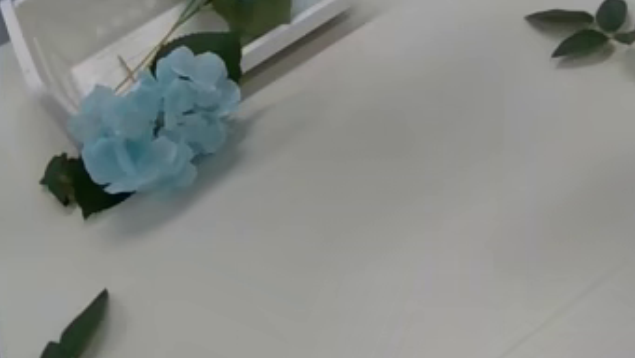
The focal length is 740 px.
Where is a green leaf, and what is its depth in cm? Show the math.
Location: (77, 338)
Endpoints: (65, 354), (107, 292)
Size in pixels = sqrt((107 - 65)^2 + (354 - 292)^2) = 75 px
True size ≈ 6.3 cm
Depth = focal length * true size / size in pixels = 740 * 6.3 / 75 = 62.2 cm
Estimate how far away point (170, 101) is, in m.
0.716
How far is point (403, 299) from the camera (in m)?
0.574
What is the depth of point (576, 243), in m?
0.563
